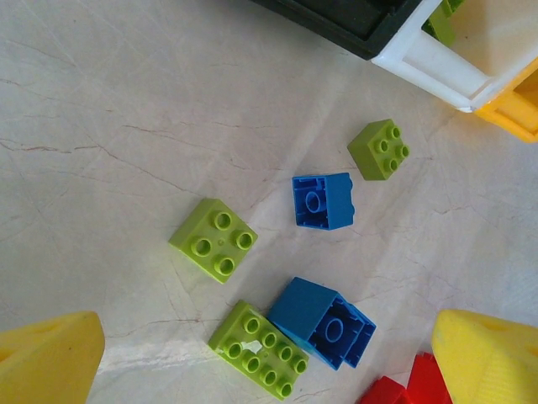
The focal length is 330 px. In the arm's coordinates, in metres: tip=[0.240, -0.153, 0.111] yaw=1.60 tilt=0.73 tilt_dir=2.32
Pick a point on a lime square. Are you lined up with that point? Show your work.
Lime square: pixel (213, 240)
Going straight down, the gripper lands at: (166, 271)
Gap right in the picture ≈ 0.018 m
Gap up in the picture ≈ 0.016 m
Picture right, in the arm's axes = (cos(yaw), sin(yaw)) = (cos(1.60), sin(1.60)) = (-0.029, 1.000)
Picture up, in the arm's axes = (-sin(yaw), cos(yaw)) = (-1.000, -0.029)
Move = gap right · picture right + gap up · picture up = 0.018 · (-0.029, 1.000) + 0.016 · (-1.000, -0.029) = (-0.017, 0.018) m
Goal = tip + move = (0.240, -0.153) + (-0.017, 0.018) = (0.223, -0.135) m
Length of the move = √((-0.017)² + 0.018²) = 0.025 m
Lined up (within 0.02 m)? 0.025 ≥ 0.02, so no
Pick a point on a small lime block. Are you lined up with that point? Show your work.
Small lime block: pixel (380, 150)
Going straight down, the gripper lands at: (166, 271)
Gap right in the picture ≈ 0.134 m
Gap up in the picture ≈ 0.069 m
Picture right, in the arm's axes = (cos(yaw), sin(yaw)) = (cos(1.60), sin(1.60)) = (-0.029, 1.000)
Picture up, in the arm's axes = (-sin(yaw), cos(yaw)) = (-1.000, -0.029)
Move = gap right · picture right + gap up · picture up = 0.134 · (-0.029, 1.000) + 0.069 · (-1.000, -0.029) = (-0.073, 0.132) m
Goal = tip + move = (0.240, -0.153) + (-0.073, 0.132) = (0.167, -0.021) m
Length of the move = √((-0.073)² + 0.132²) = 0.151 m
Lined up (within 0.02 m)? 0.151 ≥ 0.02, so no
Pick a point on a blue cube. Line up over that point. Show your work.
Blue cube: pixel (324, 200)
Going straight down, the gripper lands at: (166, 271)
Gap right in the picture ≈ 0.085 m
Gap up in the picture ≈ 0.037 m
Picture right, in the arm's axes = (cos(yaw), sin(yaw)) = (cos(1.60), sin(1.60)) = (-0.029, 1.000)
Picture up, in the arm's axes = (-sin(yaw), cos(yaw)) = (-1.000, -0.029)
Move = gap right · picture right + gap up · picture up = 0.085 · (-0.029, 1.000) + 0.037 · (-1.000, -0.029) = (-0.039, 0.084) m
Goal = tip + move = (0.240, -0.153) + (-0.039, 0.084) = (0.201, -0.069) m
Length of the move = √((-0.039)² + 0.084²) = 0.093 m
Lined up already (within 0.02 m)? 0.093 ≥ 0.02, so no
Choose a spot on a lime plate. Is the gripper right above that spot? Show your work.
Lime plate: pixel (260, 349)
Going straight down, the gripper lands at: (166, 271)
Gap right in the picture ≈ 0.051 m
Gap up in the picture ≈ -0.049 m
Picture right, in the arm's axes = (cos(yaw), sin(yaw)) = (cos(1.60), sin(1.60)) = (-0.029, 1.000)
Picture up, in the arm's axes = (-sin(yaw), cos(yaw)) = (-1.000, -0.029)
Move = gap right · picture right + gap up · picture up = 0.051 · (-0.029, 1.000) + (-0.049) · (-1.000, -0.029) = (0.048, 0.052) m
Goal = tip + move = (0.240, -0.153) + (0.048, 0.052) = (0.288, -0.101) m
Length of the move = √(0.048² + 0.052²) = 0.071 m
Lined up (within 0.02 m)? 0.071 ≥ 0.02, so no
